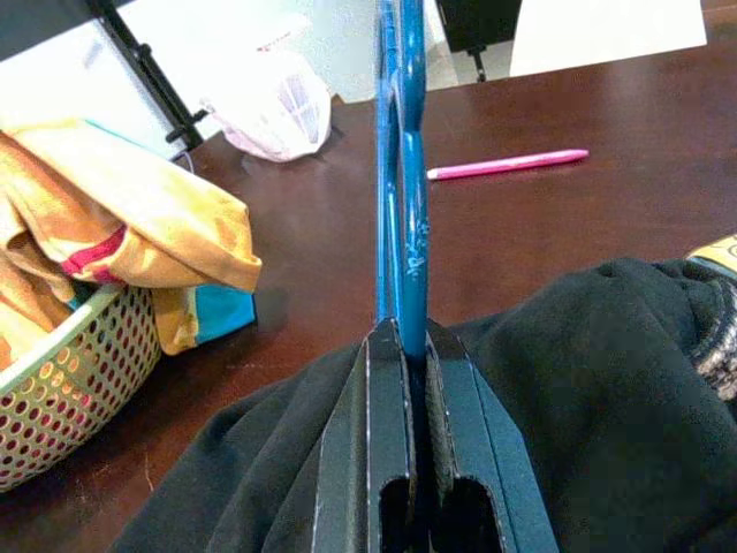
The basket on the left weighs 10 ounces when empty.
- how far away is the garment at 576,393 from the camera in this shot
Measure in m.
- It's 0.135m away.
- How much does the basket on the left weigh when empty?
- The basket weighs 10 ounces when empty.
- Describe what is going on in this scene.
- A gripper is holding a blue object upright over a dark brown table, with black fabric lying beneath it. On the left is a basket with holes in its sides, piled with yellow-orange cloth. A pen, a plastic bag and a white sheet are farther back.
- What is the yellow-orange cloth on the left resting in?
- A basket with holes in its sides
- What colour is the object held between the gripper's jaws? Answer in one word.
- Blue
